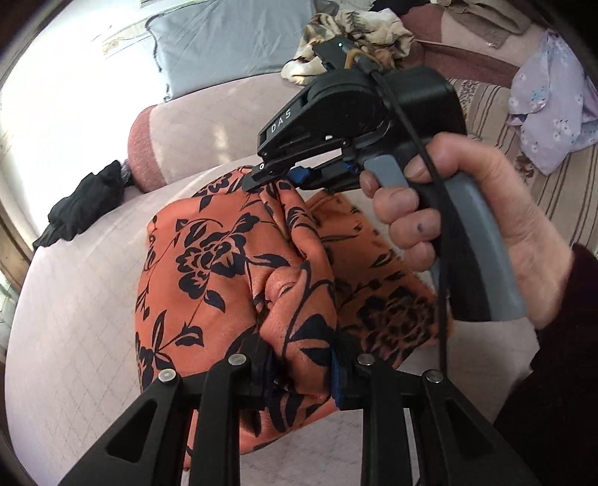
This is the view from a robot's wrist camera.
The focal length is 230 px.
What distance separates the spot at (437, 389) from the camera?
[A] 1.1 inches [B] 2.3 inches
B
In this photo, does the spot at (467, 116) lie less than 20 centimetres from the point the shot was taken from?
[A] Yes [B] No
B
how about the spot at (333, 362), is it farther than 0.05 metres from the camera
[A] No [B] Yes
B
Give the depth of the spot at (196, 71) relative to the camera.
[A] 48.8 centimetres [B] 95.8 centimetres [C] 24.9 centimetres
A
